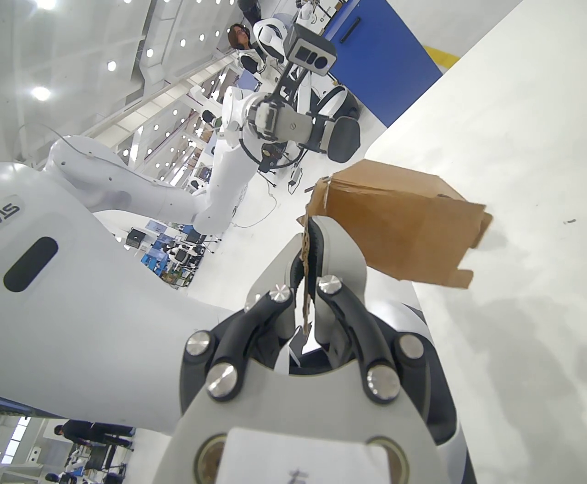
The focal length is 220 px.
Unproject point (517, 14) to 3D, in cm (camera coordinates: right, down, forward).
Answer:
(46.1, -47.0, 41.2)

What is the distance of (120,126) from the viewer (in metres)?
4.588

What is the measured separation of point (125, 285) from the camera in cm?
29.7

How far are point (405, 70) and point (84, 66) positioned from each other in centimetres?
537.4

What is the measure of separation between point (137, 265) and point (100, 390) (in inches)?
6.71

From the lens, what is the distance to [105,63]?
3743 millimetres

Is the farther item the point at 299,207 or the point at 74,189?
the point at 299,207

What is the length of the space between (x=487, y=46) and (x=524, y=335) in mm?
595

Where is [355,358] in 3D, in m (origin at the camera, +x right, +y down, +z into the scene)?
(0.017, 0.039, 0.067)

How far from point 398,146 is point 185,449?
0.627 m

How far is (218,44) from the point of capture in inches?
219.72

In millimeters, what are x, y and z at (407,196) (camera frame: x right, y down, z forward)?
(72, -24, 149)

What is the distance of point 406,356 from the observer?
6.6 cm

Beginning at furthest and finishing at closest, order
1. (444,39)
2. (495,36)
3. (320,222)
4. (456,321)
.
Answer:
1. (444,39)
2. (495,36)
3. (456,321)
4. (320,222)

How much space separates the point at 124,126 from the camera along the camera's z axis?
462.9 centimetres

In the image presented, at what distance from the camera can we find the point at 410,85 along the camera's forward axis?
1.295 m

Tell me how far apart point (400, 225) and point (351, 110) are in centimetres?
308.5

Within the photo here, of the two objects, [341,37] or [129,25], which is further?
[129,25]

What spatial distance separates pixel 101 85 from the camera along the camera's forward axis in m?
3.938

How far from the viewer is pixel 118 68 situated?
160.35 inches

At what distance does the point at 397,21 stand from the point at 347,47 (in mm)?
274

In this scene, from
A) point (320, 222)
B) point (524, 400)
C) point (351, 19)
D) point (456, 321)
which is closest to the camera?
point (320, 222)

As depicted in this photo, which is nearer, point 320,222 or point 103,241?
point 320,222
